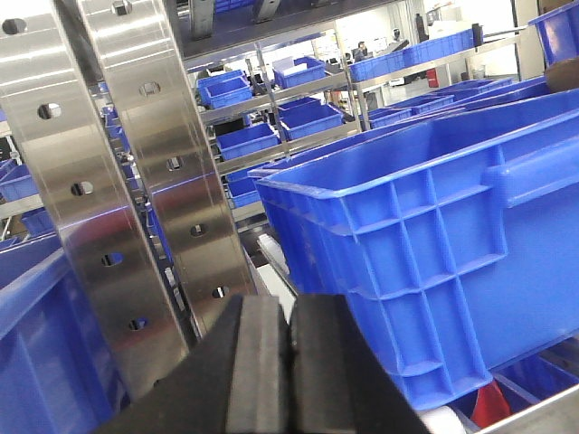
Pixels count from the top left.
Depth of the large blue crate near (x=424, y=253) from the viewer? Give it in millimeters. Digits only.
Answer: 307
Measure the straight-line distance from the point at (x=223, y=400) to the large blue crate near (x=424, y=253). Give it in millimeters. Digits only.
Answer: 258
In this image, which is closer: the point at (x=498, y=103) or the point at (x=38, y=131)?
Answer: point at (x=38, y=131)
